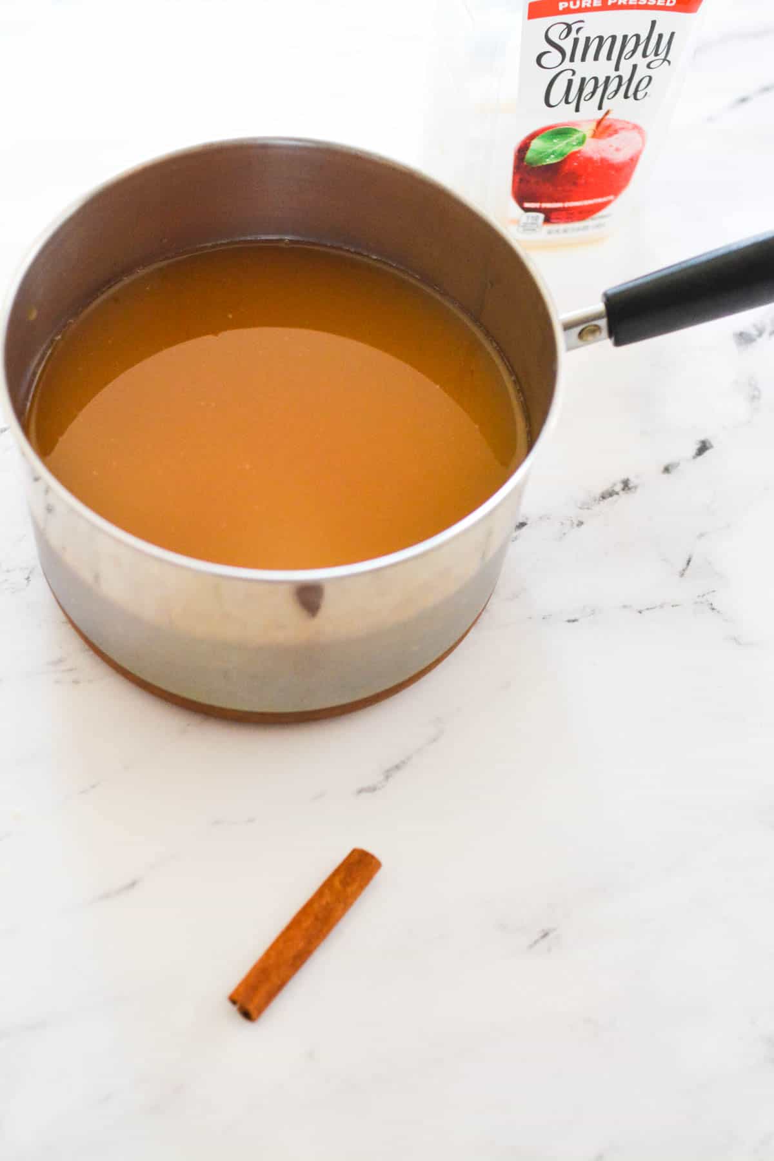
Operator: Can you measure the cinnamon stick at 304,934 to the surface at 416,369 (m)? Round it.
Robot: They're about 0.24 m apart.
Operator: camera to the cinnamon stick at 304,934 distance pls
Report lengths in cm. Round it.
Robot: 63 cm from the camera.
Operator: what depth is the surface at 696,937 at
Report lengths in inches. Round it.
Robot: It's roughly 26 in from the lens.
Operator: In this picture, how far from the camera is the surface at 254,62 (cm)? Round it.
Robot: Close to 86 cm.
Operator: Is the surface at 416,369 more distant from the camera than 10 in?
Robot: Yes
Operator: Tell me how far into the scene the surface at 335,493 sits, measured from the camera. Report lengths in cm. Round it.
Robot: I'd say 69 cm.
